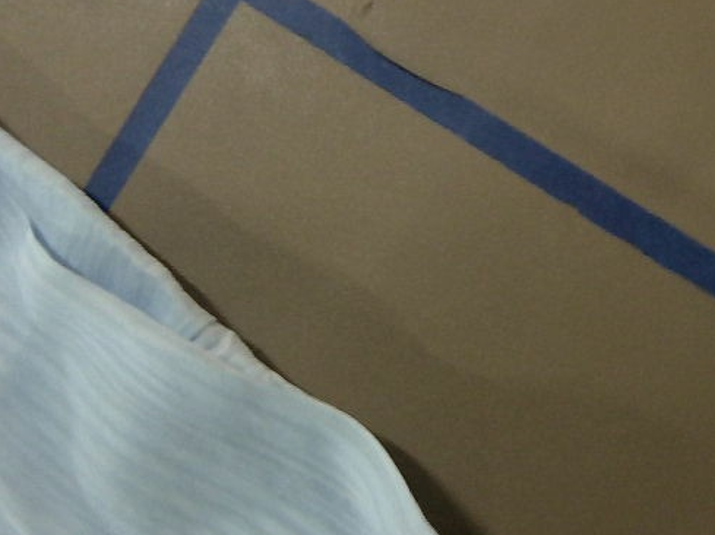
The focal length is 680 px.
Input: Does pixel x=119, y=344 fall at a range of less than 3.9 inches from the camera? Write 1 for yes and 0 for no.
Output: 0
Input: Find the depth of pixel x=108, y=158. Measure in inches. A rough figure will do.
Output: 8
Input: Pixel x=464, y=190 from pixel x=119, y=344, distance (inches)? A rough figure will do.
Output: 4
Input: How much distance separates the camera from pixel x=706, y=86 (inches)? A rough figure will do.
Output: 6
